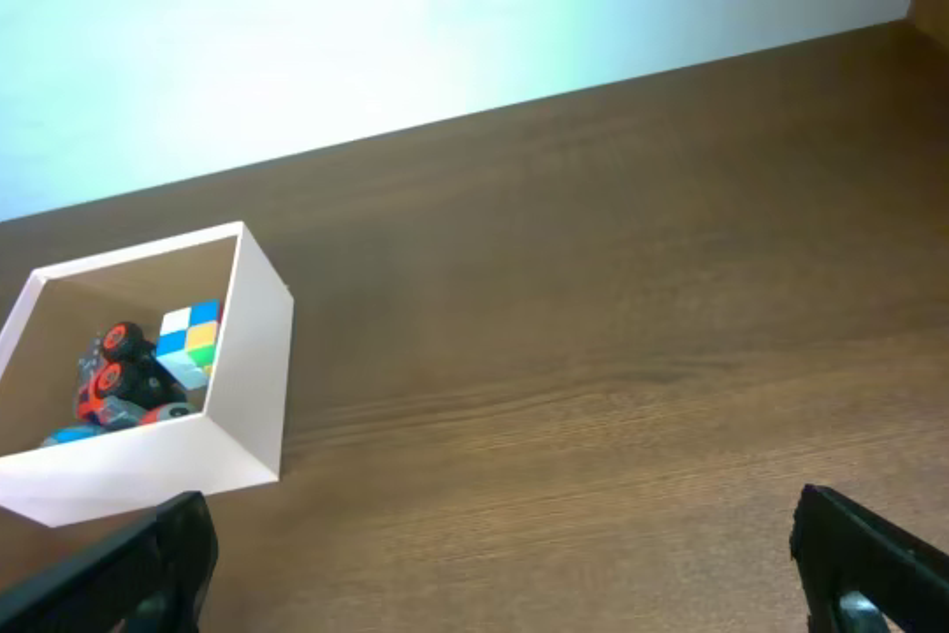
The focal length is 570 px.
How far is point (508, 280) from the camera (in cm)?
52.1
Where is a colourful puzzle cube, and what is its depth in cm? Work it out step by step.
Pixel: (190, 324)
Edge pixels: (182, 383), (191, 306)
Size in the image = √((191 - 182)² + (383 - 306)²) = 78 px
Actual size ≈ 6.6 cm
Depth = focal length × actual size / size in the image = 570 × 6.6 / 78 = 48.2 cm
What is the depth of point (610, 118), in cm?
65.4
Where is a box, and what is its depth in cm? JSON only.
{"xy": [113, 473], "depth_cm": 38.6}
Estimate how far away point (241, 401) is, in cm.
39.8
